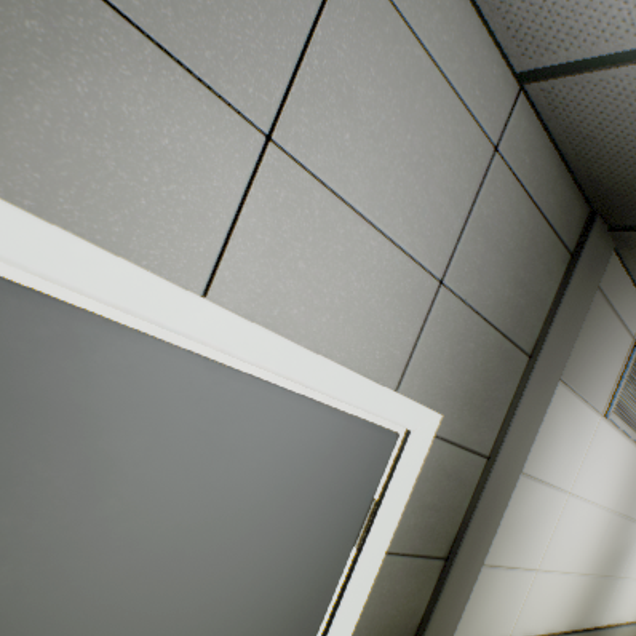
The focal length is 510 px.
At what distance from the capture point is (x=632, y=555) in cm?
430

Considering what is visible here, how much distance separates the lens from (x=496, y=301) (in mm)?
2045

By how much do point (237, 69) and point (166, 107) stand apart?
7.6 inches

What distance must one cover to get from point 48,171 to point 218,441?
698mm

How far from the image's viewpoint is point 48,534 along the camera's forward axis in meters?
1.01

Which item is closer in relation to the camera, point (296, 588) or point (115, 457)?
point (115, 457)

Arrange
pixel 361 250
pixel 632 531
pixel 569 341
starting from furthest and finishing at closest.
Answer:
pixel 632 531, pixel 569 341, pixel 361 250

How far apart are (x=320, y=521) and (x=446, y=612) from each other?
3.67 ft

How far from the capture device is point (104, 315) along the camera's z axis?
3.43 feet

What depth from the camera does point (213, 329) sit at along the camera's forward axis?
1.20 m

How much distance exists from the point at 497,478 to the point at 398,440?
782 millimetres

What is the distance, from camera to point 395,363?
1.70 meters

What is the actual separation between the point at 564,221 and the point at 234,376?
5.57 ft

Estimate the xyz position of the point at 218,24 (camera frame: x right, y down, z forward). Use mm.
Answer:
(-208, -589, 1131)

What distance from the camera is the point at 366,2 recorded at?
1382 mm

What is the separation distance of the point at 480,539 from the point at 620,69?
1857 millimetres

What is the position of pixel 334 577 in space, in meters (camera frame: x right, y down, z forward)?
(0.06, 0.90, 1.67)

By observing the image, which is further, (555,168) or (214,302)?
(555,168)

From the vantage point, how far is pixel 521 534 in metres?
2.67

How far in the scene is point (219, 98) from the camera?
1.16 metres

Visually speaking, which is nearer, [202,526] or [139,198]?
[139,198]

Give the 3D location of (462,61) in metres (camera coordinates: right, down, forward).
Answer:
(0.42, -0.75, 1.66)

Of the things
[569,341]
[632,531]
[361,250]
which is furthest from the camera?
[632,531]
